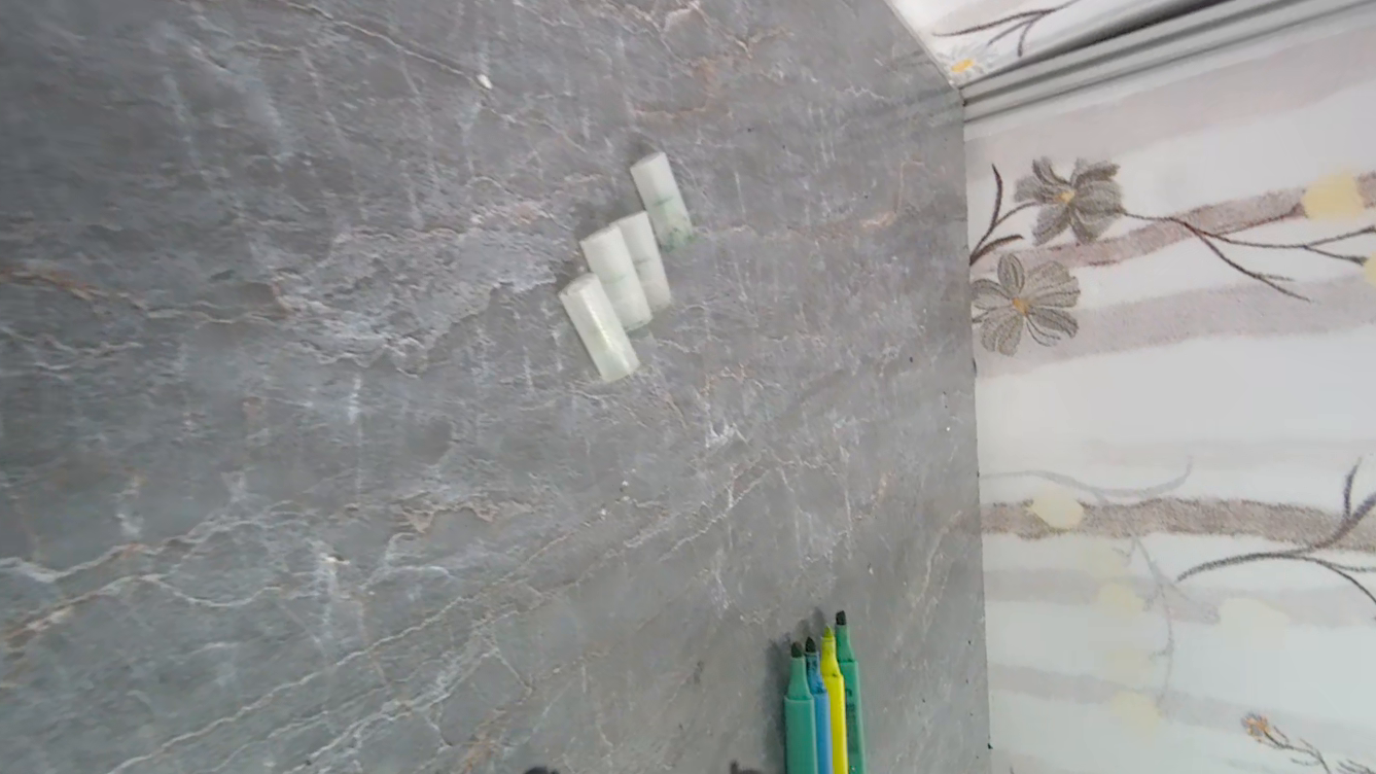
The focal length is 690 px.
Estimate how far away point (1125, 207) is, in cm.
67.9
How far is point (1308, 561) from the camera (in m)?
0.596
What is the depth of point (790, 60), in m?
0.401
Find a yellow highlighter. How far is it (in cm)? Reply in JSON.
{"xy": [828, 649], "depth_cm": 38.3}
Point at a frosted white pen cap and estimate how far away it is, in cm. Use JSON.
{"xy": [581, 297], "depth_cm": 24.4}
